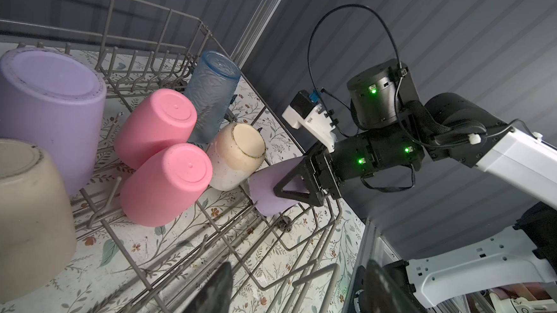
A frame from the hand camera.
Compared with the fingertips, the lilac cup seen at <49, 93> sits off to the side by 19 cm to the left.
Aligning the fingers with the lilac cup seen at <49, 93>, as seen in the wrist camera, takes a vertical move of 5 cm up.
In camera coordinates, the pink cup seen at <163, 188> has a depth of 23 cm.
The along-axis distance from the fingertips to the beige cup seen at <238, 148> works out to 24 cm.
For alignment with the beige cup seen at <238, 148>, the direction of travel is left.
The depth of the lilac cup seen at <49, 93> is 17 cm.
